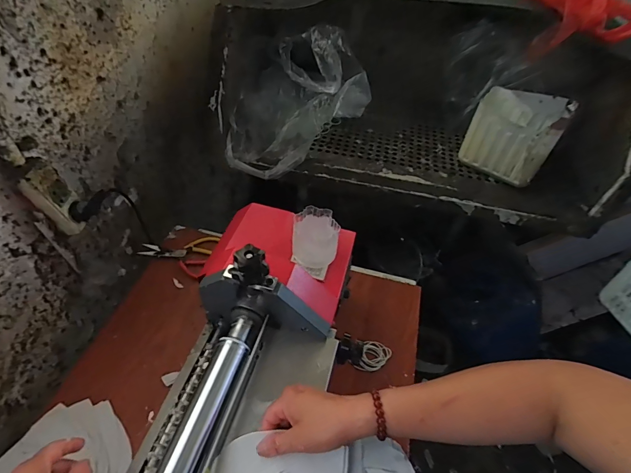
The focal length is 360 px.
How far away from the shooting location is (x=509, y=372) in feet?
1.196

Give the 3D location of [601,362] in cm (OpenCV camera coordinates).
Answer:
(118.1, 52.0, 147.8)

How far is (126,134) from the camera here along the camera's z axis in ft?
2.657

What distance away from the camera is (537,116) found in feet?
2.931

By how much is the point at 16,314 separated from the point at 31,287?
0.161ft

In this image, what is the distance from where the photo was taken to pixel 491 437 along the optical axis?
0.358 metres

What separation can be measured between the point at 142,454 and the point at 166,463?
0.105m

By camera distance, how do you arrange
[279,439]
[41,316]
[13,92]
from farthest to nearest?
1. [41,316]
2. [13,92]
3. [279,439]

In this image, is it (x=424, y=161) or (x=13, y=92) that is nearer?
(x=13, y=92)

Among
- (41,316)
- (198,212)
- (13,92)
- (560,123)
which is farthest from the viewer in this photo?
(198,212)

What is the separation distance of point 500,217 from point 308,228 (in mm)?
576

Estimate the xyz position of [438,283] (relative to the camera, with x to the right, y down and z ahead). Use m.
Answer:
(0.441, 0.167, 1.285)

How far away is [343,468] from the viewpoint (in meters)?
0.376

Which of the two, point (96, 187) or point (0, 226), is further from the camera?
point (96, 187)

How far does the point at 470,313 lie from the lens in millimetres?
1182

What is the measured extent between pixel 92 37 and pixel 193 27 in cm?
39.4

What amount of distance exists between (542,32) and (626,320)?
2.572 ft

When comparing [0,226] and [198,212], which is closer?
[0,226]

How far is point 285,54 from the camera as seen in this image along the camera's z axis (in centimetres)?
90.7

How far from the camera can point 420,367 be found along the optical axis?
1379 millimetres

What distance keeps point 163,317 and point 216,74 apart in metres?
0.558

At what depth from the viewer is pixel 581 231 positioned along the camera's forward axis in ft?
2.860

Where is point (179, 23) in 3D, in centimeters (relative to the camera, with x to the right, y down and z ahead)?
(-34.7, -54.5, 91.7)
